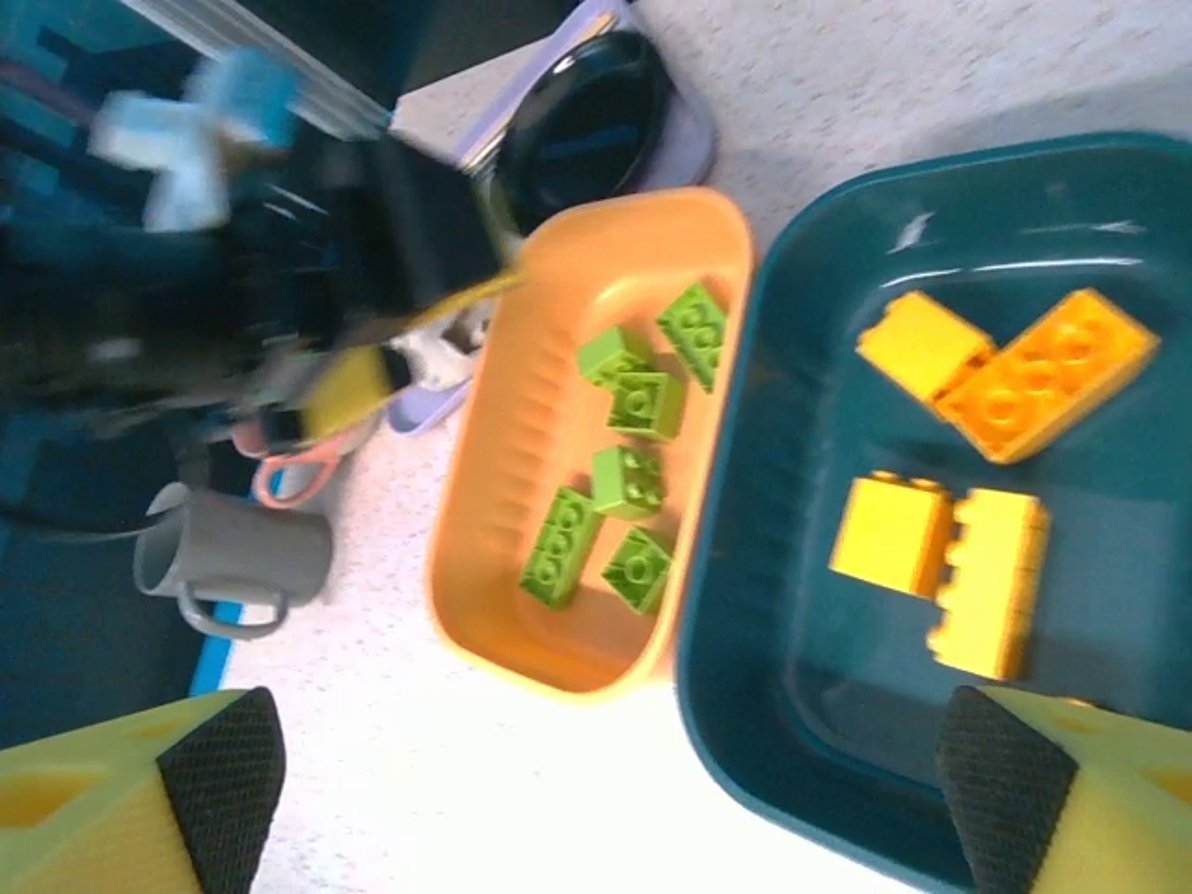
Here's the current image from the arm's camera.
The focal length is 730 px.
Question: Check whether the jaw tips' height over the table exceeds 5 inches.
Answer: Yes

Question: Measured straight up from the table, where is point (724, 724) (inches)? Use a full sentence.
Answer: Point (724, 724) is 2.0 inches above the table.

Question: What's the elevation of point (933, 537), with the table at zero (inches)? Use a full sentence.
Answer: Relative to the table, the height of point (933, 537) is 1.2 inches.

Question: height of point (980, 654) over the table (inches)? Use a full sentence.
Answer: Point (980, 654) is 1.4 inches above the table.

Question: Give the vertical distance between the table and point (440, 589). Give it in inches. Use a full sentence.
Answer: Measured up from the table, point (440, 589) is at 2.4 inches.

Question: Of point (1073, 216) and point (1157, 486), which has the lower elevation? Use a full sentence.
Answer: The one that's lower is point (1157, 486).

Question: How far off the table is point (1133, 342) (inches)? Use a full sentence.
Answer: Measured up from the table, point (1133, 342) is at 1.0 inches.

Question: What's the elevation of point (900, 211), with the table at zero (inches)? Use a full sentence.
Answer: Point (900, 211) is 1.9 inches above the table.

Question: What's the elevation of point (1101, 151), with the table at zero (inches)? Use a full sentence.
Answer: Point (1101, 151) is 2.5 inches above the table.

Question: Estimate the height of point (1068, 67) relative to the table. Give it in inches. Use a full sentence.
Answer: Measured up from the table, point (1068, 67) is at 0.0 inches.

